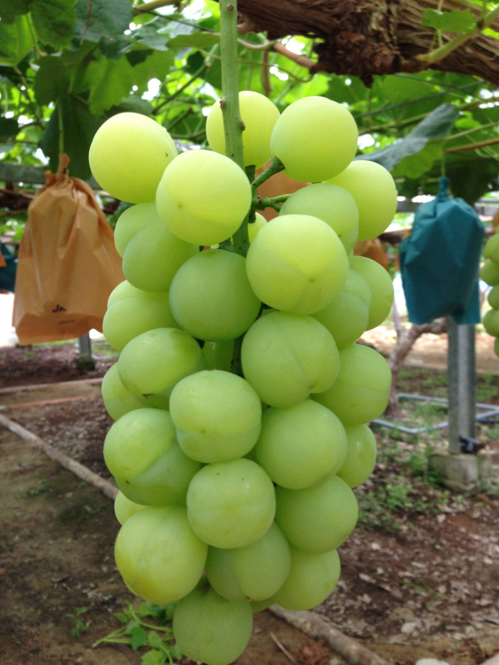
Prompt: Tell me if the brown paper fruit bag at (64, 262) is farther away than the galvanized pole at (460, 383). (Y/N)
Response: N

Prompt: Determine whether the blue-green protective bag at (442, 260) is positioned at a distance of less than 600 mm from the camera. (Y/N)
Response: N

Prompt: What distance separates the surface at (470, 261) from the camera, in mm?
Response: around 1390 mm

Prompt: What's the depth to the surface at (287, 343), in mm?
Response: around 624 mm

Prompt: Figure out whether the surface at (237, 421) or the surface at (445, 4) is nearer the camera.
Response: the surface at (237, 421)

